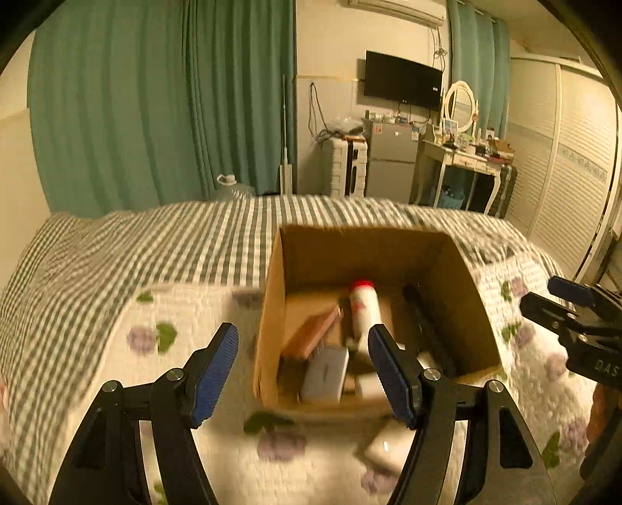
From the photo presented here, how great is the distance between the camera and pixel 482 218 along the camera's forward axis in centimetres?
49.8

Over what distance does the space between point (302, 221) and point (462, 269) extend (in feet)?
0.905

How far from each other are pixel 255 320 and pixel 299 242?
11.0cm

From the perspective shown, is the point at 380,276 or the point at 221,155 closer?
the point at 380,276

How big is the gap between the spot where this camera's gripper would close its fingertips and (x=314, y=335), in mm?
104

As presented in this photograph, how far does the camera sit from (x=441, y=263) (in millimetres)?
275

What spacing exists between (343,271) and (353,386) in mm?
148

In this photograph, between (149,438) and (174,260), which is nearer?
(149,438)

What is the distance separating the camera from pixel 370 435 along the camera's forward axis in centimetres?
20.0

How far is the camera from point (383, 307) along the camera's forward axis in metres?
0.305

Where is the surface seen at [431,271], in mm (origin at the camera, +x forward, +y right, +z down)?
(298, 181, 8)

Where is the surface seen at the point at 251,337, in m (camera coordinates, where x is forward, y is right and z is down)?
(0.271, -0.059, 0.085)

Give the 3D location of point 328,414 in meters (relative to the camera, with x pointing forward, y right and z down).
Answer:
(0.165, 0.022, 0.119)

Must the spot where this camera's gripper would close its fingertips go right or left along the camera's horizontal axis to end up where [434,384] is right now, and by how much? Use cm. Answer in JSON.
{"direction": "right", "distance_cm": 4.6}

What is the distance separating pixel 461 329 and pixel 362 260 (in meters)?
0.150

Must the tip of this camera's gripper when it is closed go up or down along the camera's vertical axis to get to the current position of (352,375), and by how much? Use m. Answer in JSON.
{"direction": "down", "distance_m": 0.079}

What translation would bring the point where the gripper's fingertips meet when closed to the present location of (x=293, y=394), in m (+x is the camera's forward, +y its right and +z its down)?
(0.098, -0.008, 0.101)

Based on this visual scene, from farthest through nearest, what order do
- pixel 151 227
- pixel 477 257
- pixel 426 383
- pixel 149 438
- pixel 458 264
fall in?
pixel 151 227, pixel 477 257, pixel 458 264, pixel 149 438, pixel 426 383

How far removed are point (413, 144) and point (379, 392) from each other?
6.081ft

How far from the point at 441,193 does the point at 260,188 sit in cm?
161.7

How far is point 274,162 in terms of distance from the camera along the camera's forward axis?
1986mm

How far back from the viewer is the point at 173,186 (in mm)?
1480

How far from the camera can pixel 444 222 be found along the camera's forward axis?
487mm

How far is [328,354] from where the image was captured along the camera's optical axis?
22.8 centimetres

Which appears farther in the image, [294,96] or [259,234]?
[294,96]

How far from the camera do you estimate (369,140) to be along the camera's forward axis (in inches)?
58.62

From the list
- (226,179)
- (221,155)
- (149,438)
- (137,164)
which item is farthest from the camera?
(221,155)
